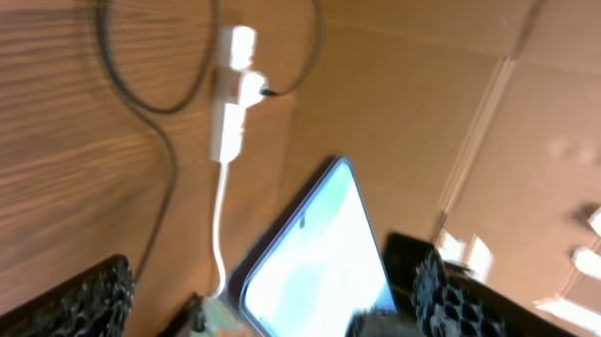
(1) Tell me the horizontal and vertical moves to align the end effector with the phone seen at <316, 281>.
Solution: You'd go 1.7 centimetres right and 3.9 centimetres down.
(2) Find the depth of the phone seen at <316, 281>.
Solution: The phone seen at <316, 281> sits about 14.3 centimetres away.
